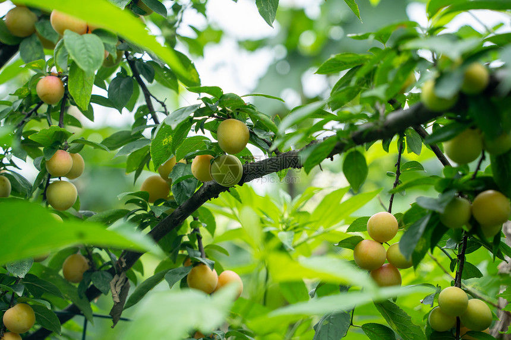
| the green leaf at (342, 62) observed depth | 51.1 cm. |
| the unripe fruit at (464, 146) observed depth | 41.9 cm. |
| point (507, 159) observed depth | 43.1 cm. |
| point (55, 148) observed depth | 64.9 cm. |
